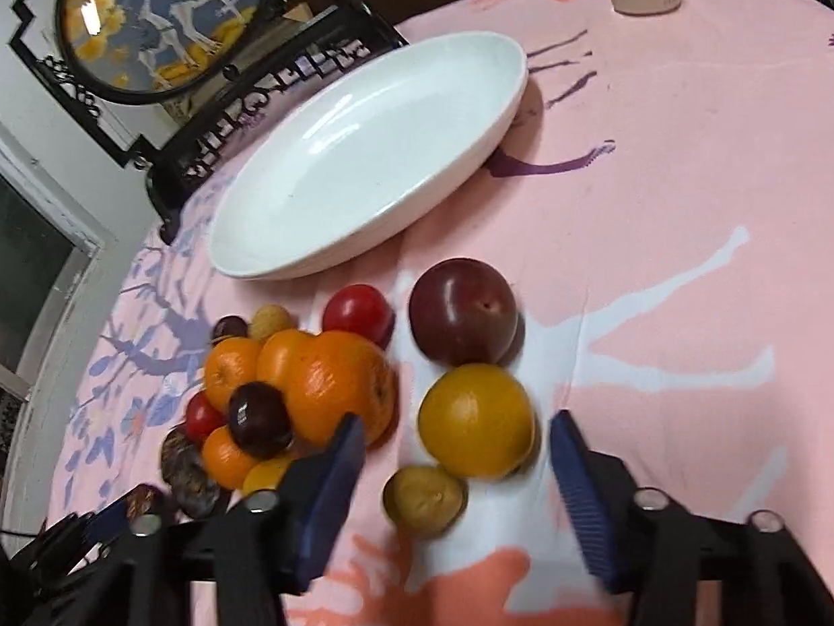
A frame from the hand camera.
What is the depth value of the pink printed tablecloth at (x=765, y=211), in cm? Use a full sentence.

Relative to the camera, the pink printed tablecloth at (x=765, y=211) sits at a depth of 13.1 cm.

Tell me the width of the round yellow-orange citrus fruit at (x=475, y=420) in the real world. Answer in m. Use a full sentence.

From the image, the width of the round yellow-orange citrus fruit at (x=475, y=420) is estimated at 0.037 m.

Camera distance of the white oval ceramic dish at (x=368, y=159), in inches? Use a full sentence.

In camera coordinates, the white oval ceramic dish at (x=368, y=159) has a depth of 10.8 in.

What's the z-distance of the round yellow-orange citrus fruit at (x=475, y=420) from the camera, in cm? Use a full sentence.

The camera sees the round yellow-orange citrus fruit at (x=475, y=420) at a depth of 11.4 cm.

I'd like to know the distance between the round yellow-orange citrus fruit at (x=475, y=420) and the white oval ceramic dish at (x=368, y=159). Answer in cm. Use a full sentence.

The 3D distance between the round yellow-orange citrus fruit at (x=475, y=420) and the white oval ceramic dish at (x=368, y=159) comes to 22.4 cm.

